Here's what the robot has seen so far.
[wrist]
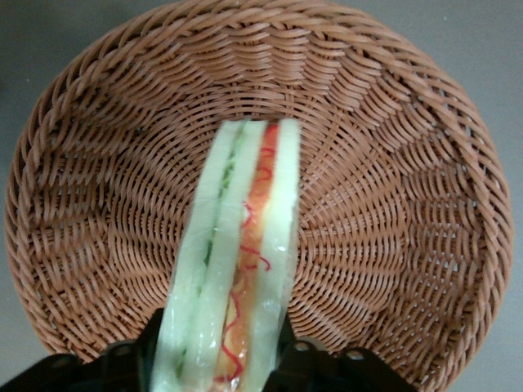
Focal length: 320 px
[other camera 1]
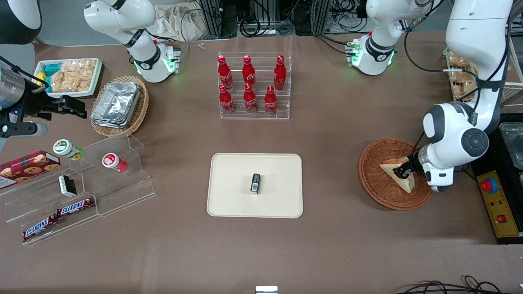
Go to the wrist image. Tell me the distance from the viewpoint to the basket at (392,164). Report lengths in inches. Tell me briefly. The basket at (392,164) appears at a camera distance of 8.1 inches.
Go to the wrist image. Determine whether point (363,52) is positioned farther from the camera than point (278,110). No.
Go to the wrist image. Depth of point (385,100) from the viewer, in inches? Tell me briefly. The z-distance from the camera to point (385,100) is 6.8 inches.
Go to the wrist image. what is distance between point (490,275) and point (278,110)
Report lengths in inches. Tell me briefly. The vector from point (490,275) to point (278,110) has a length of 6.1 inches.
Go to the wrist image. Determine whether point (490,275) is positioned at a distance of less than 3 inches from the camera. No.
